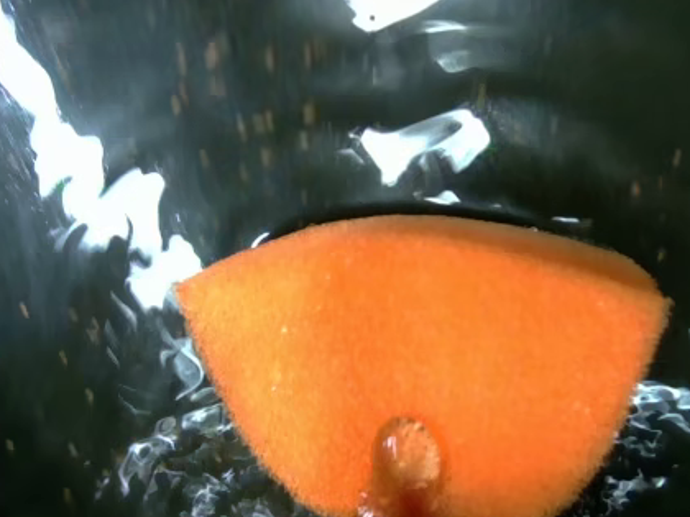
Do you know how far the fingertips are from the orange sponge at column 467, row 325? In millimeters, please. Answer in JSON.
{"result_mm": 35}
